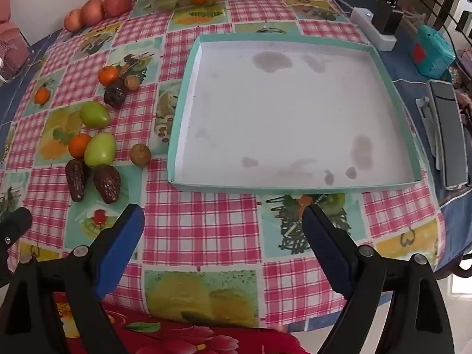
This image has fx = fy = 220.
<question>Is the small round brown fruit at pixel (x=139, y=154) under 1 centimetre across? (yes/no)</question>
<answer>No.</answer>
<question>Horizontally in the image, is the small round brown fruit at pixel (x=139, y=154) on the left or the right of the tray at pixel (x=274, y=113)?</question>
<answer>left</answer>
<question>Given that the tray at pixel (x=274, y=113) won't move, must the orange at pixel (x=78, y=143) go left or right to reach it?</question>
<answer>right</answer>
